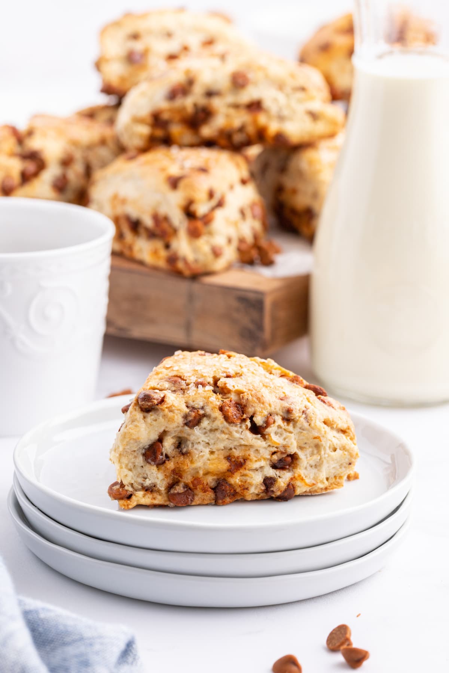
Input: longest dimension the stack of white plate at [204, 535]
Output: 15 centimetres.
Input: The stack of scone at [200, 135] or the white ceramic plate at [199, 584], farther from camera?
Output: The stack of scone.
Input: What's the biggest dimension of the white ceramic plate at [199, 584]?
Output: 14 centimetres.
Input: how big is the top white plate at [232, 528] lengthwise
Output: 15 centimetres.
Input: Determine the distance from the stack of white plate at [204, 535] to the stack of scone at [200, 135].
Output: 36 centimetres.
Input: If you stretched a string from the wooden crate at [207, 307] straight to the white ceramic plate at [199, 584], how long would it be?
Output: 29 centimetres.
